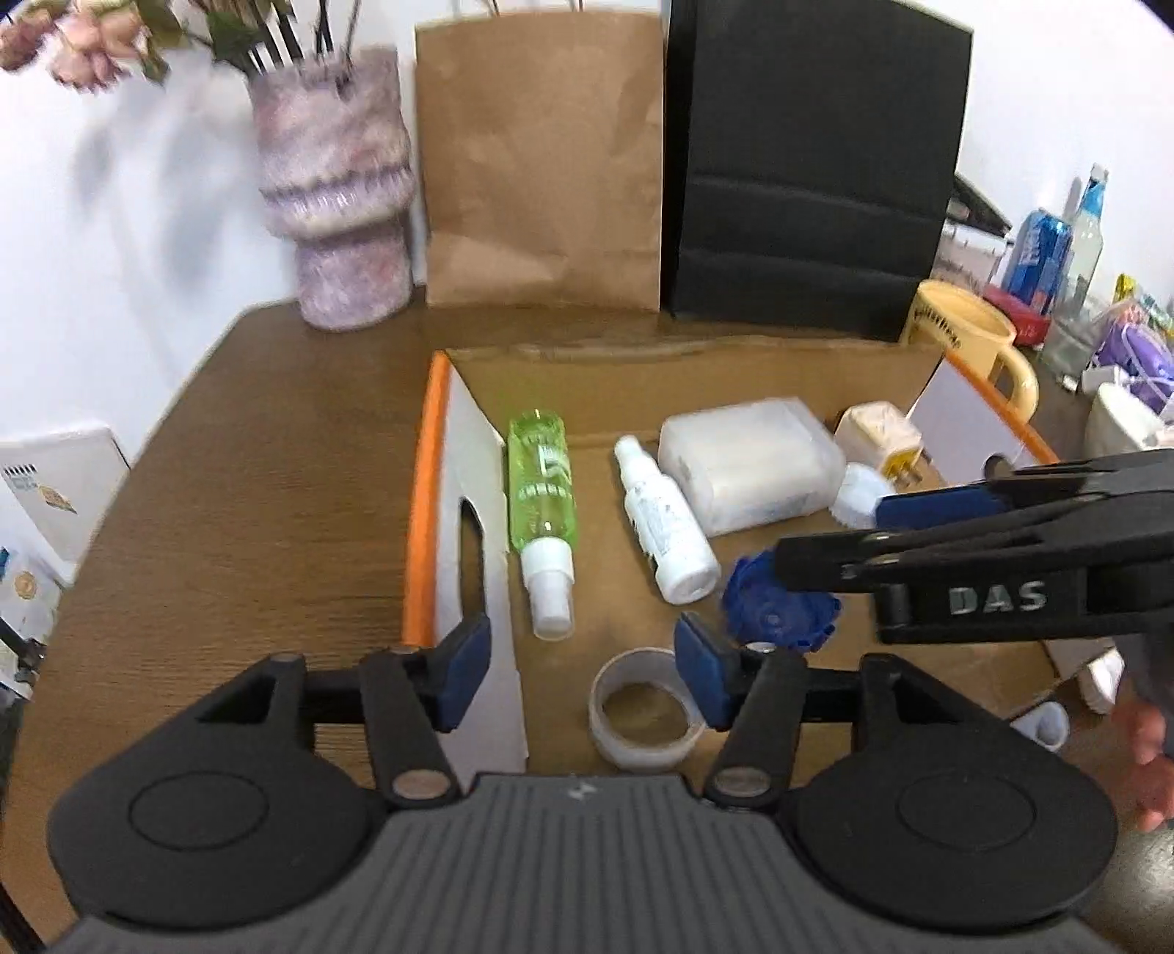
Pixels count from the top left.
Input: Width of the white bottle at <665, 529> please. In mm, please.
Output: That'd be about 29 millimetres.
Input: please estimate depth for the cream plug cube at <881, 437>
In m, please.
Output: About 0.295 metres.
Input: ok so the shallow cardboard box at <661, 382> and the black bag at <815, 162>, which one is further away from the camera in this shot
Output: Probably the black bag.
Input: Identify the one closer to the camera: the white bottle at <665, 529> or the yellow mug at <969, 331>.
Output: The white bottle is closer.
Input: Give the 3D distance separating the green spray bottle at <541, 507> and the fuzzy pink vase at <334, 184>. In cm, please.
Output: I'd say 30.4 centimetres.
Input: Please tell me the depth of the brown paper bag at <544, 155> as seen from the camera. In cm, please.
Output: Approximately 38.7 centimetres.
